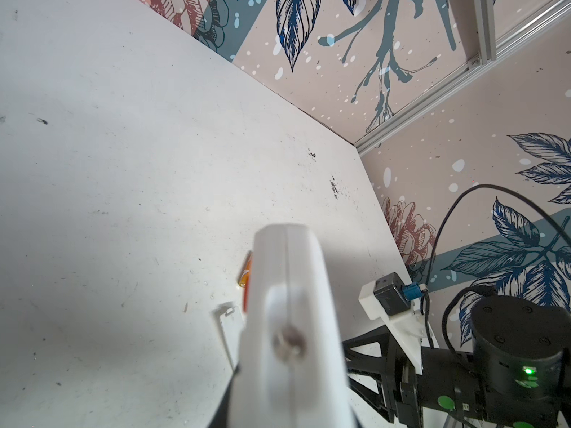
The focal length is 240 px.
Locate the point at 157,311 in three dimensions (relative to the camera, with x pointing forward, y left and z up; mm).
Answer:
(207, 109, -77)

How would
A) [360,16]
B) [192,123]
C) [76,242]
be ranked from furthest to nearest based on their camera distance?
1. [360,16]
2. [192,123]
3. [76,242]

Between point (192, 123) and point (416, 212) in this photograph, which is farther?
point (416, 212)

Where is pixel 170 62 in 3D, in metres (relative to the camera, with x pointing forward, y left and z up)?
(0.349, 0.168, 0.207)

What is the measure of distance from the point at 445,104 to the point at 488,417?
0.774m

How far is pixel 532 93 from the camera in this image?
61.7cm

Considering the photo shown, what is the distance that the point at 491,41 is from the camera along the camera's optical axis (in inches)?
23.46

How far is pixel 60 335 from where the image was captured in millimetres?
160

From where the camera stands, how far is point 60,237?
0.179 m

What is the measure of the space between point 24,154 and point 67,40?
0.143m

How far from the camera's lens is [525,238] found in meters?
0.600

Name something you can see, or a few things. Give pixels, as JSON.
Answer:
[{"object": "remote", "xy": [285, 298]}, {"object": "battery", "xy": [244, 273]}]

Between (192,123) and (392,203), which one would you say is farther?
(392,203)

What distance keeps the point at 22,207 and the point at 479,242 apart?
2.839ft

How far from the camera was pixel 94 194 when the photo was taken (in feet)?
0.683

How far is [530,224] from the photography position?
1.960 ft

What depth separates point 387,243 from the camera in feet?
2.291

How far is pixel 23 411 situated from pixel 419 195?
0.869 m
